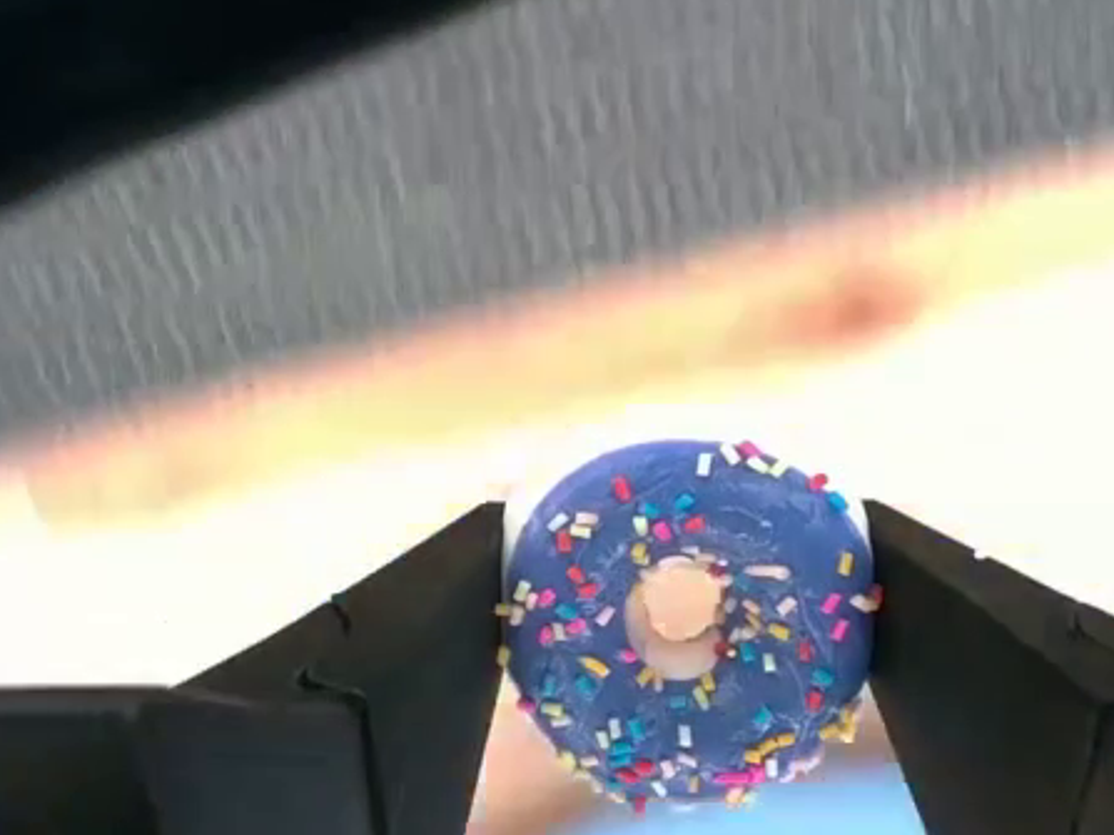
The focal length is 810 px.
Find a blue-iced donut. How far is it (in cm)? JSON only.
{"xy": [674, 504], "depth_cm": 9.0}
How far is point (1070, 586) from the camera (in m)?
0.181
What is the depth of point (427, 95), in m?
0.156
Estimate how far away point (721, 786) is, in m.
0.094
